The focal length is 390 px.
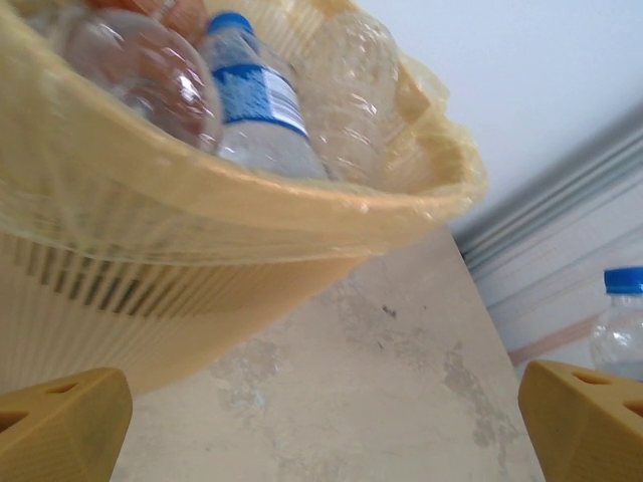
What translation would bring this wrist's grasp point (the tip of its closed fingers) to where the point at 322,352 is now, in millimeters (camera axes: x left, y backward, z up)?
(-5, -392, -108)

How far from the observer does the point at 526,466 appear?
60.1 centimetres

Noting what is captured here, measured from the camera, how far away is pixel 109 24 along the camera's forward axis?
0.110 metres

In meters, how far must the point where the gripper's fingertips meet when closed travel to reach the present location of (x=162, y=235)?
0.066

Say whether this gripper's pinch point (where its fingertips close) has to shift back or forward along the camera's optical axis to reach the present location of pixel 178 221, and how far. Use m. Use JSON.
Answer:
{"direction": "forward", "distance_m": 0.020}

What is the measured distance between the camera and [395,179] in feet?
0.857

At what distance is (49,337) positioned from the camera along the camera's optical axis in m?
0.193

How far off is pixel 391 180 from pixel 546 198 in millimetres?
729

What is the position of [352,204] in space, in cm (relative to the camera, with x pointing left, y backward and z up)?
(-1.2, -13.4, 1.2)

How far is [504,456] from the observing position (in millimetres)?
584

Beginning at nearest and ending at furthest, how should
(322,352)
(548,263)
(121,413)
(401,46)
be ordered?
1. (121,413)
2. (322,352)
3. (401,46)
4. (548,263)

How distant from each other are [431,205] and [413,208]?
0.058 ft

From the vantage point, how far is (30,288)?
0.534ft

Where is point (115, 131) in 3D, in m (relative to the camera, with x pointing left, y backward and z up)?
(0.048, -0.091, 0.025)

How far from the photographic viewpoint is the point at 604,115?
750mm

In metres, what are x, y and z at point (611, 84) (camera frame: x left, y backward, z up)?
(-0.524, -0.691, 0.274)

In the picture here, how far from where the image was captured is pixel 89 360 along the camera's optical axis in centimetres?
21.3

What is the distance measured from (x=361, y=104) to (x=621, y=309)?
237 millimetres

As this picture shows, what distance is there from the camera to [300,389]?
437 millimetres

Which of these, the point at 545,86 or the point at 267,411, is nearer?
the point at 267,411

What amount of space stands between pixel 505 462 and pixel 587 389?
0.633 metres

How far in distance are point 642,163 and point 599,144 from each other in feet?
0.286

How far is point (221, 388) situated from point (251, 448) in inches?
2.46

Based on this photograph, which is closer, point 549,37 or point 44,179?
point 44,179

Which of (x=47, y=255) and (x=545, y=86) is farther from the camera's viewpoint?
(x=545, y=86)

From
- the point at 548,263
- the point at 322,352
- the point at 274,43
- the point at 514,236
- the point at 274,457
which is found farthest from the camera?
the point at 514,236

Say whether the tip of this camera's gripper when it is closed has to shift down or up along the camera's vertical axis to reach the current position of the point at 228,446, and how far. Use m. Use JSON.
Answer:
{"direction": "down", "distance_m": 0.156}
